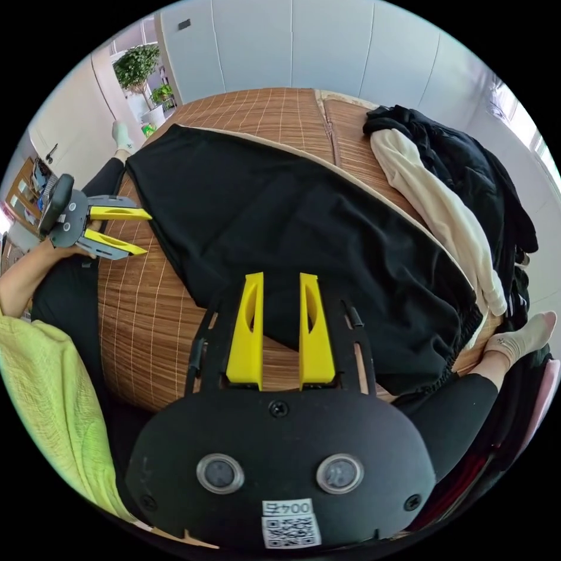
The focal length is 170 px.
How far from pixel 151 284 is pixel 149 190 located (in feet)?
0.88

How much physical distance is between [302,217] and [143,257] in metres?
0.32

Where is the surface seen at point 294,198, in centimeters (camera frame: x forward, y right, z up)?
(27.1, 2.3, 14.4)

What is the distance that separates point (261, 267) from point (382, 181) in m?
0.34

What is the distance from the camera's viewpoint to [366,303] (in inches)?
8.15

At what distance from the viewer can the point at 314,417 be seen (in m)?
0.04

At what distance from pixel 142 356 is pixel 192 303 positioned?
15.3 centimetres

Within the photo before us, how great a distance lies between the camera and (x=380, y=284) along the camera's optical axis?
0.21 m

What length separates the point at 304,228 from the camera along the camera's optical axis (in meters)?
0.25

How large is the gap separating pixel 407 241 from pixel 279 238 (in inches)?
8.25

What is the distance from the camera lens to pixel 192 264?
0.25m

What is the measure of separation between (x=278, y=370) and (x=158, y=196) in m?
0.44

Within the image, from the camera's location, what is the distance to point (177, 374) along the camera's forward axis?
21.2 centimetres

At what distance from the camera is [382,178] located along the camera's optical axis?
12.06 inches

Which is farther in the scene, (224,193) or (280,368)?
(224,193)

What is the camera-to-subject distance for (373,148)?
0.33 metres

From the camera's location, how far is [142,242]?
279mm

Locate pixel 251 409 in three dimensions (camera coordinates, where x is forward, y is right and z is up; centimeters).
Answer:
(4.4, -1.0, -4.2)

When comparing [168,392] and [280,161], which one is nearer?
[168,392]

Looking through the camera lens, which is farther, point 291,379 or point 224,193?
point 224,193

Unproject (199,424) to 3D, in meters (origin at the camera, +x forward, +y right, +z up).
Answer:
(0.038, -0.027, -0.047)
